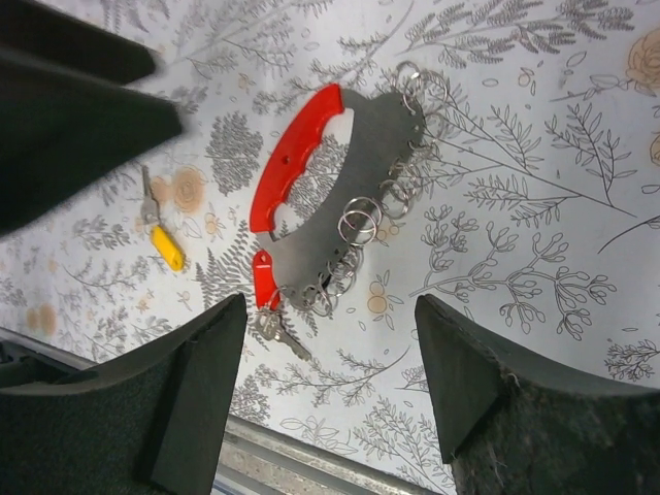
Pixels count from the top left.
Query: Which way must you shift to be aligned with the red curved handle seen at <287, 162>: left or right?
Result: left
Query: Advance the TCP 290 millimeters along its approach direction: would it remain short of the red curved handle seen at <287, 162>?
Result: nope
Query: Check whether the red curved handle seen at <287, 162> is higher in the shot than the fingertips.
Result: yep
